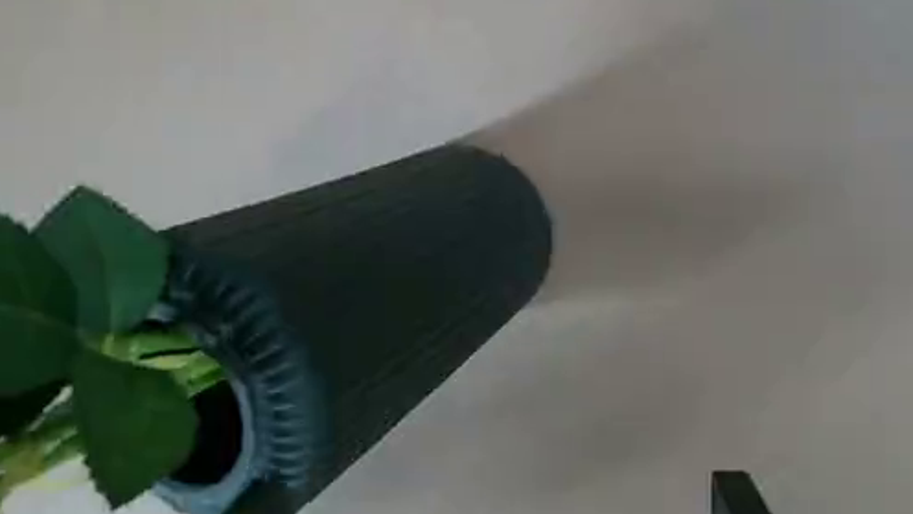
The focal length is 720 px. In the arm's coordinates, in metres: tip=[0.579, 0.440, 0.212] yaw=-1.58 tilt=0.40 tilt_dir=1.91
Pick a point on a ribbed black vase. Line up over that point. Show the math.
Ribbed black vase: at (337, 297)
Spot straight below the gripper: (682, 251)
Error right in the picture ≈ -0.063 m
Error up in the picture ≈ 0.024 m, ignoring height (the point only appears below the landing spot because of the viewpoint)
Picture right, in the arm's axes = (cos(yaw), sin(yaw)) = (cos(-1.58), sin(-1.58)) = (-0.009, -1.000)
Picture up, in the arm's axes = (-sin(yaw), cos(yaw)) = (1.000, -0.009)
Move = error right × picture right + error up × picture up = -0.063 × (-0.009, -1.000) + 0.024 × (1.000, -0.009) = (0.025, 0.063) m
New position = tip + move = (0.579, 0.440) + (0.025, 0.063) = (0.604, 0.503) m
Distance to move = √(0.025² + 0.063²) = 0.068 m
Lined up before the move (within 0.02 m)? 0.068 ≥ 0.02, so no
